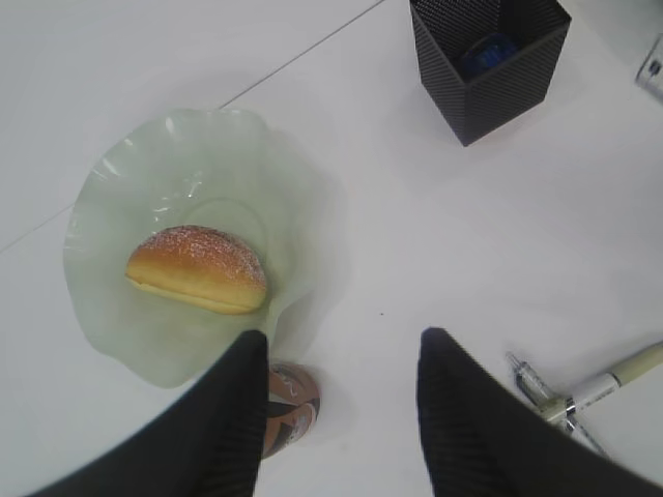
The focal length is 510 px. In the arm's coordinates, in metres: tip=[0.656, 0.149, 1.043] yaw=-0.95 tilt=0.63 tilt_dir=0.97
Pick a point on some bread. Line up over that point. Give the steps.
Bread: at (198, 269)
Spot straight below the gripper: (427, 353)
Error right in the image ≈ -0.161 m
Error up in the image ≈ 0.059 m
Image right, in the arm's axes = (cos(yaw), sin(yaw)) = (cos(-0.95), sin(-0.95)) = (0.582, -0.813)
Image up, in the arm's axes = (-sin(yaw), cos(yaw)) = (0.813, 0.582)
Move = error right * image right + error up * image up = -0.161 * (0.582, -0.813) + 0.059 * (0.813, 0.582) = (-0.046, 0.165) m
New position = tip + move = (0.656, 0.149) + (-0.046, 0.165) = (0.610, 0.314) m
Distance to move = sqrt((-0.046)^2 + 0.165^2) = 0.171 m
Lined up already (within 0.02 m)? 0.171 >= 0.02, so no
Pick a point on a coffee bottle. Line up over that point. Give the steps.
Coffee bottle: at (295, 398)
Spot straight below the gripper: (427, 353)
Error right in the image ≈ -0.083 m
Error up in the image ≈ -0.030 m
Image right, in the arm's axes = (cos(yaw), sin(yaw)) = (cos(-0.95), sin(-0.95)) = (0.582, -0.813)
Image up, in the arm's axes = (-sin(yaw), cos(yaw)) = (0.813, 0.582)
Move = error right * image right + error up * image up = -0.083 * (0.582, -0.813) + (-0.030) * (0.813, 0.582) = (-0.073, 0.050) m
New position = tip + move = (0.656, 0.149) + (-0.073, 0.050) = (0.583, 0.199) m
Distance to move = sqrt((-0.073)^2 + 0.050^2) = 0.088 m
Lined up already (within 0.02 m)? 0.088 >= 0.02, so no
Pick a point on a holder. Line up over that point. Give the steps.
Holder: at (487, 72)
Spot straight below the gripper: (427, 353)
Error right in the image ≈ 0.048 m
Error up in the image ≈ 0.165 m
Image right, in the arm's axes = (cos(yaw), sin(yaw)) = (cos(-0.95), sin(-0.95)) = (0.582, -0.813)
Image up, in the arm's axes = (-sin(yaw), cos(yaw)) = (0.813, 0.582)
Move = error right * image right + error up * image up = 0.048 * (0.582, -0.813) + 0.165 * (0.813, 0.582) = (0.162, 0.057) m
New position = tip + move = (0.656, 0.149) + (0.162, 0.057) = (0.818, 0.206) m
Distance to move = sqrt(0.162^2 + 0.057^2) = 0.172 m
Lined up already (within 0.02 m)? 0.172 >= 0.02, so no
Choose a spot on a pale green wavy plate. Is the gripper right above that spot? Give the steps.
Pale green wavy plate: at (177, 155)
Spot straight below the gripper: (427, 353)
Error right in the image ≈ -0.203 m
Error up in the image ≈ 0.163 m
Image right, in the arm's axes = (cos(yaw), sin(yaw)) = (cos(-0.95), sin(-0.95)) = (0.582, -0.813)
Image up, in the arm's axes = (-sin(yaw), cos(yaw)) = (0.813, 0.582)
Move = error right * image right + error up * image up = -0.203 * (0.582, -0.813) + 0.163 * (0.813, 0.582) = (0.014, 0.260) m
New position = tip + move = (0.656, 0.149) + (0.014, 0.260) = (0.670, 0.409) m
Distance to move = sqrt(0.014^2 + 0.260^2) = 0.260 m
Lined up (within 0.02 m)? 0.260 >= 0.02, so no
